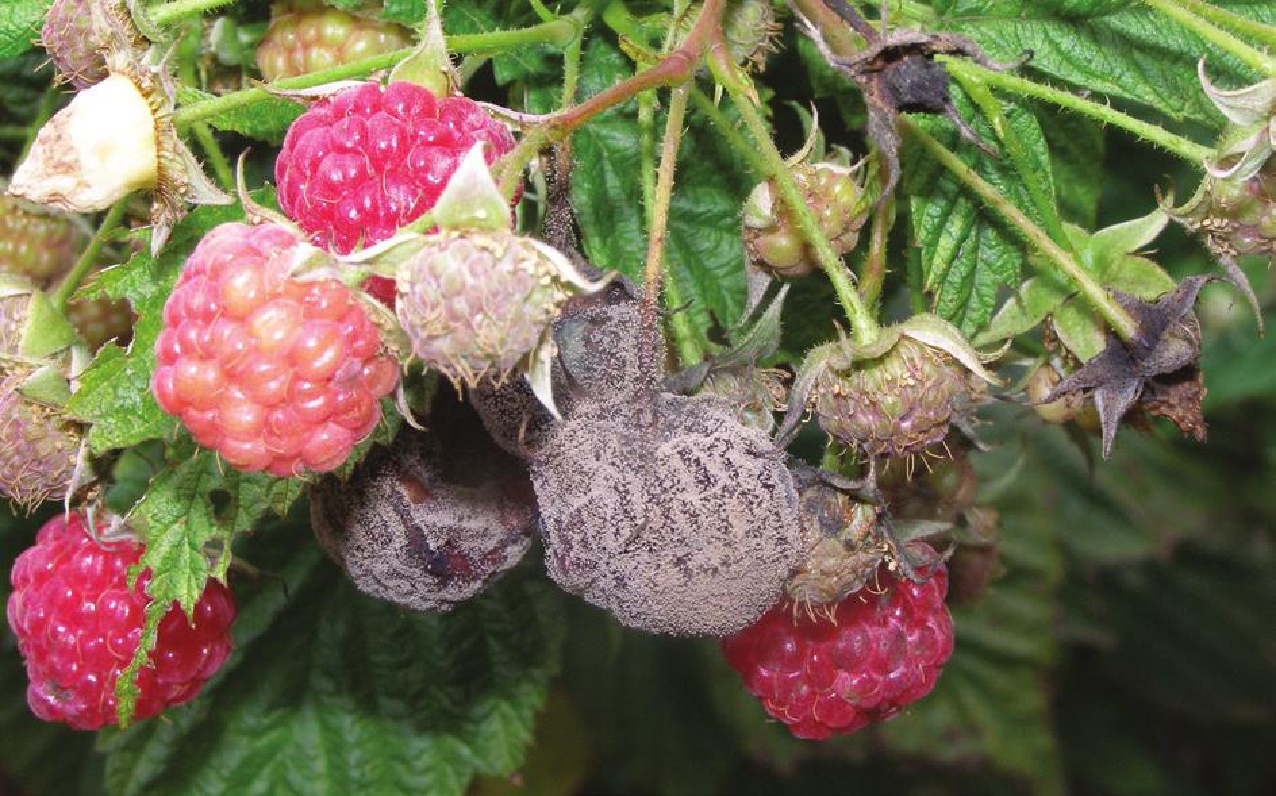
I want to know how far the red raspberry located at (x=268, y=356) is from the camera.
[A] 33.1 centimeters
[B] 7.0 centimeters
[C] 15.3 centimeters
C
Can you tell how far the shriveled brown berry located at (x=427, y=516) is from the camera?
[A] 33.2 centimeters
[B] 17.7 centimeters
B
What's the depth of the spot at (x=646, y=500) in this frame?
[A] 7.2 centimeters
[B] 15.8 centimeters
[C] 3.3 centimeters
B
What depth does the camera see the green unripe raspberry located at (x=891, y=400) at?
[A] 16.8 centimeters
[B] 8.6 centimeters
A
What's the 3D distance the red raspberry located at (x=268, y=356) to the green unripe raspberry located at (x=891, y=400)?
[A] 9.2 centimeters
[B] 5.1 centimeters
B
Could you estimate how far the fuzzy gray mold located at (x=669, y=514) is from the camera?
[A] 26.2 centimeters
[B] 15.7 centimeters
B
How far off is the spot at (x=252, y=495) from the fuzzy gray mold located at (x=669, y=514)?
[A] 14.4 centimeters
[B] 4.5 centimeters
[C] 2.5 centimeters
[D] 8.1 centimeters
B
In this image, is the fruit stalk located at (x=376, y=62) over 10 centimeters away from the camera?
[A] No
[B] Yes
B
